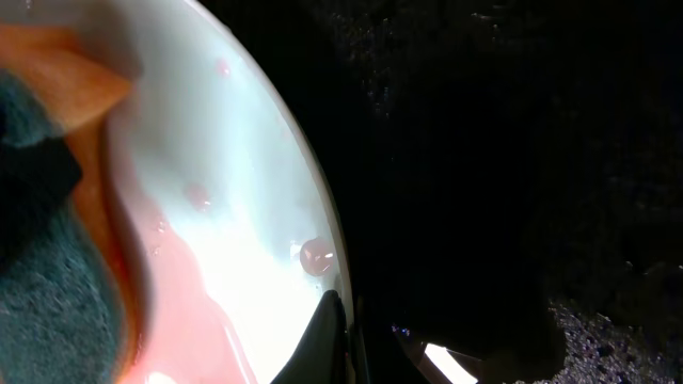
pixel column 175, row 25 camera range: 3.7 in
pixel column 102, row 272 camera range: 4.2 in
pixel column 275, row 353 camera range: 4.2 in
